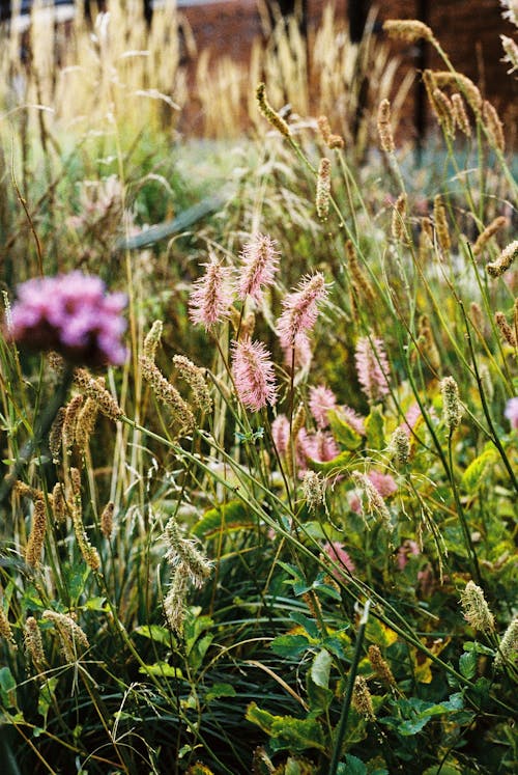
Let me know the depth of the wildflower clump near (70, 319). [cm]
66.2 centimeters
Does the wildflower clump near (70, 319) fit in 12 centimeters of space side to side?
Yep
Give the depth of the serrated green leaf near (223, 520) relative to the camera. [cm]
109.9 centimeters
